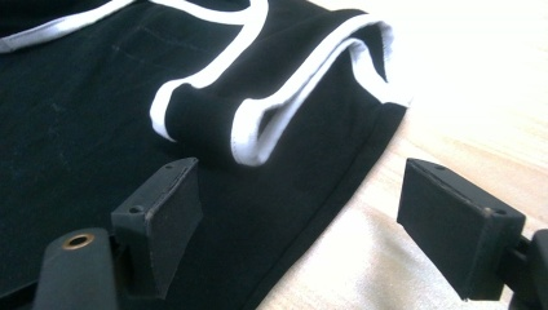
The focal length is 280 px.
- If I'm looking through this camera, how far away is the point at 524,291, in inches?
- 2.4 inches
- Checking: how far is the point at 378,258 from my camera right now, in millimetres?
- 113 millimetres
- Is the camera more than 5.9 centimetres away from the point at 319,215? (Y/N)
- Y
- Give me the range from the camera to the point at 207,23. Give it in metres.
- 0.193 metres
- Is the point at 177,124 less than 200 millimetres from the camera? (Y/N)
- Y
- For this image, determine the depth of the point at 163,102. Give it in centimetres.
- 13.7 centimetres
